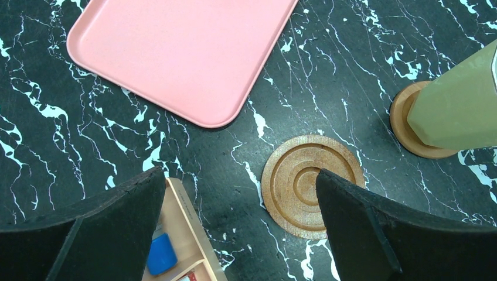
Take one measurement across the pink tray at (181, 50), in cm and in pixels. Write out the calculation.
True span ≈ 21.5 cm
Edge pixels: (77, 63), (263, 63)
Apparent span = 263 - 77 = 186 px
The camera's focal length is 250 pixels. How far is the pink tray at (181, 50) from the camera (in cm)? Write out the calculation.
Distance = focal length × true span / apparent span = 250 × 21.5 / 186 = 28.9 cm
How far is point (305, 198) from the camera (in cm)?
26.7
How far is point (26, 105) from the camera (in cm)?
29.0
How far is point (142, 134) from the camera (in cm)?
28.4
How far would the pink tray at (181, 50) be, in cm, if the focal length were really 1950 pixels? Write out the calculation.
Distance = focal length × true span / apparent span = 1950 × 21.5 / 186 = 225.4 cm
